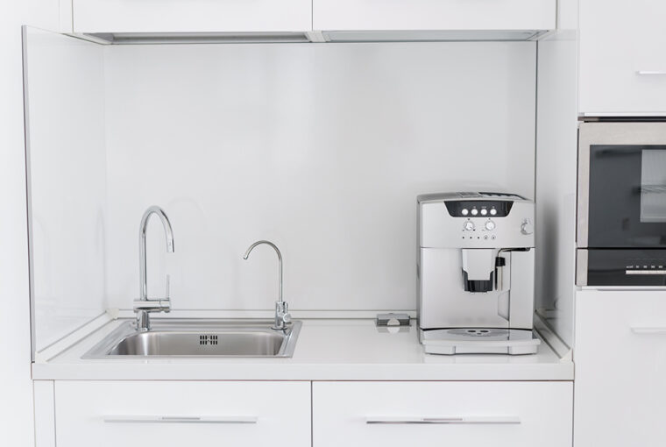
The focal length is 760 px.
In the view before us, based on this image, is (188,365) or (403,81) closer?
(188,365)

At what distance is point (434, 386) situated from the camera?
1952 mm

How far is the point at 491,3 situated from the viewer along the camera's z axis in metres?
2.03

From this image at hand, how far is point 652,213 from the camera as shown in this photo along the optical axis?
1.92 metres

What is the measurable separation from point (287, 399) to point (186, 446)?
0.96 feet

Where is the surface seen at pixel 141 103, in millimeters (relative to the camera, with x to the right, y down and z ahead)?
(-614, -383, 2449)

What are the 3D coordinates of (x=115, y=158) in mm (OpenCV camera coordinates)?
(-703, -211, 2469)

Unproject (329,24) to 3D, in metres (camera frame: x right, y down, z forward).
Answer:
(-0.01, -0.53, 2.05)

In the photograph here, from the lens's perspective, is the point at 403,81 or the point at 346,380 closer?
the point at 346,380

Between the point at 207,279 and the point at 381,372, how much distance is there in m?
0.78

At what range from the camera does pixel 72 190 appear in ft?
7.14

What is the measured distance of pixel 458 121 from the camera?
2.42 meters

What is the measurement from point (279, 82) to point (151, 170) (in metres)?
0.50

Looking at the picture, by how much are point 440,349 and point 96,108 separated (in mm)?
1285

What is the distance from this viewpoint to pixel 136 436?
6.48ft

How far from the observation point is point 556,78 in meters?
2.12

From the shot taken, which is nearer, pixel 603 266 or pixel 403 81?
pixel 603 266

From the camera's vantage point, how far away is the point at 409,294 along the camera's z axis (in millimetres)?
2486

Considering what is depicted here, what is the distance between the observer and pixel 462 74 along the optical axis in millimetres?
2404

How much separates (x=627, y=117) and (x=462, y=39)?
2.11 feet

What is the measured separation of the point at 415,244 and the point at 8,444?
1.30 meters
